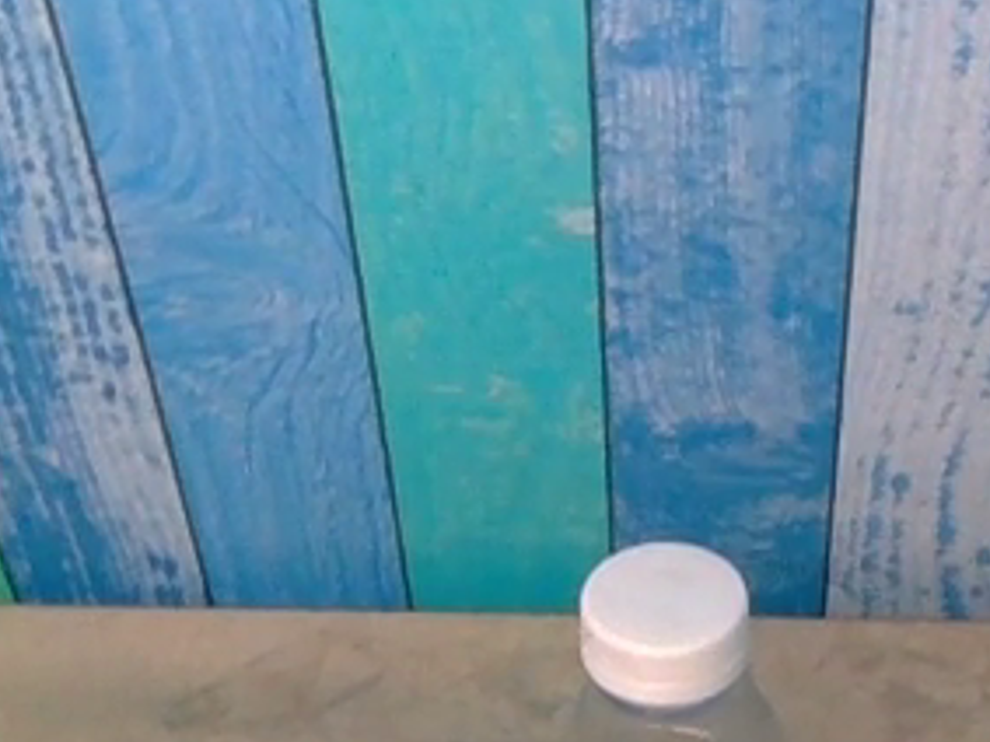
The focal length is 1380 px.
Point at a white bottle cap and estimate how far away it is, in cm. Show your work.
Pixel: (666, 607)
Endpoints: (582, 624), (746, 624)
Size in the image = 746 − 582 = 164 px
Real size ≈ 3.8 cm
Depth = focal length × real size ÷ size in the image = 1380 × 3.8 ÷ 164 = 32.0 cm
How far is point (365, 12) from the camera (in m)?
0.472
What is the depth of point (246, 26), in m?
0.478
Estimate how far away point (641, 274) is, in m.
0.529
